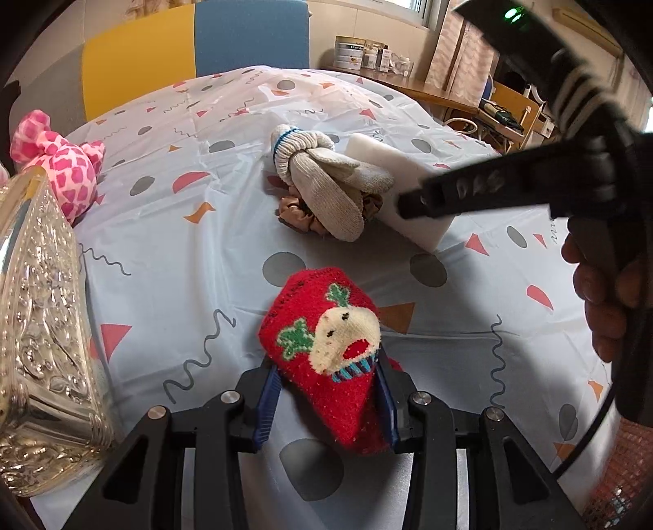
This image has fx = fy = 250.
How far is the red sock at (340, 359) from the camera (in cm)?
10.4
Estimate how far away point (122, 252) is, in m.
0.147
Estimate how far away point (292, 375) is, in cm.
9.8
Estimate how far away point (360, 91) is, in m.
0.416
